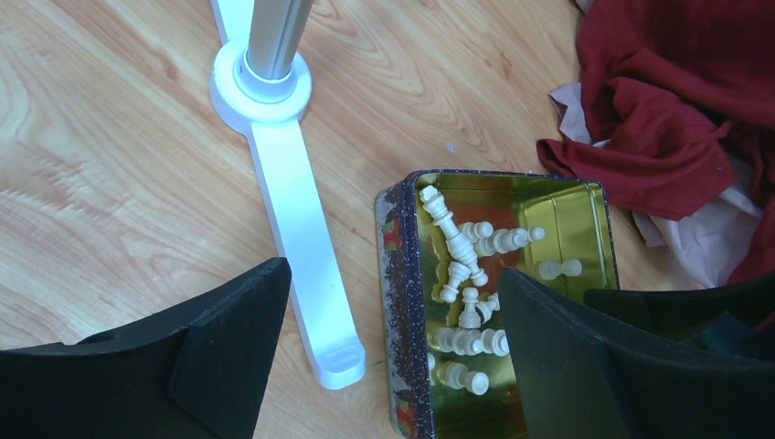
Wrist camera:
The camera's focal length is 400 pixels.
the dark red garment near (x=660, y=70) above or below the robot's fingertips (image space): above
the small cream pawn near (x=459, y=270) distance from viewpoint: 0.277 meters
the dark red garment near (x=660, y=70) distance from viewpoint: 0.335 meters
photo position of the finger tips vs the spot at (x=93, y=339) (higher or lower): higher
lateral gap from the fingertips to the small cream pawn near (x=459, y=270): right: 0.045 meters
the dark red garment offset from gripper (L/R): right: 0.225 meters
